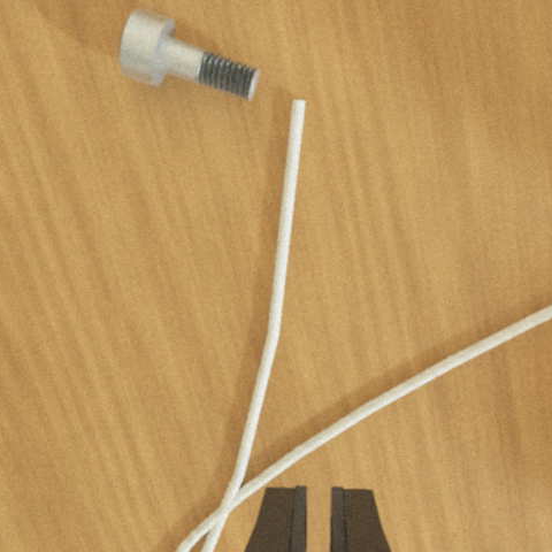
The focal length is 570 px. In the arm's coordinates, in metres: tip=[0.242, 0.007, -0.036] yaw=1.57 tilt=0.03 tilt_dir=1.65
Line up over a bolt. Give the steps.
Bolt: pixel (177, 58)
Where the gripper would land: (315, 387)
Error right in the picture ~ -0.031 m
Error up in the picture ~ 0.085 m
Picture right, in the arm's axes = (cos(yaw), sin(yaw)) = (cos(1.57), sin(1.57)) = (0.001, 1.000)
Picture up, in the arm's axes = (-sin(yaw), cos(yaw)) = (-1.000, 0.001)
Move = error right * picture right + error up * picture up = -0.031 * (0.001, 1.000) + 0.085 * (-1.000, 0.001) = (-0.085, -0.031) m
New position = tip + move = (0.242, 0.007) + (-0.085, -0.031) = (0.157, -0.024) m
Distance to move = sqrt((-0.085)**2 + (-0.031)**2) = 0.090 m
Already lined up (within 0.02 m)? 0.090 >= 0.02, so no
